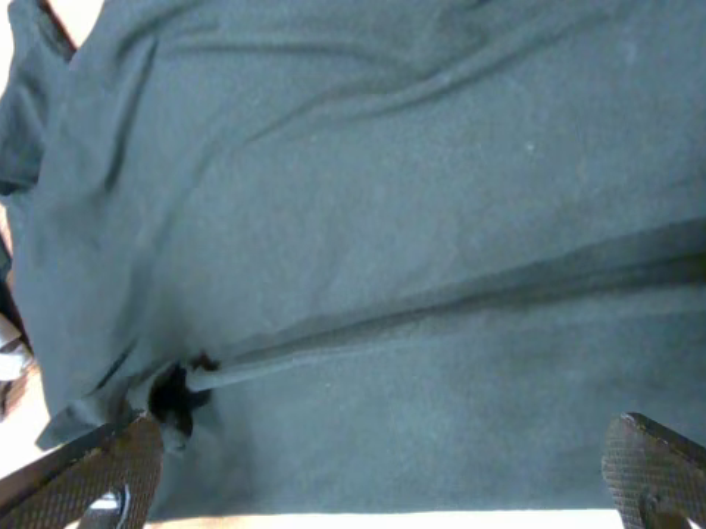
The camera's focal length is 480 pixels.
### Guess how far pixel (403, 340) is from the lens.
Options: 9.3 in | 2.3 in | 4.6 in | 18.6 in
9.3 in

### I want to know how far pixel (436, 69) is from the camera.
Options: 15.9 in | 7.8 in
7.8 in

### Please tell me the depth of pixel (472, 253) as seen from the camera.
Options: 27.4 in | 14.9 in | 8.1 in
8.1 in

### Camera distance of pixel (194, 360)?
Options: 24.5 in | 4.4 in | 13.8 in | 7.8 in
13.8 in

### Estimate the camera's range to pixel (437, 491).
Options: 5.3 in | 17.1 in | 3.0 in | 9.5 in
9.5 in

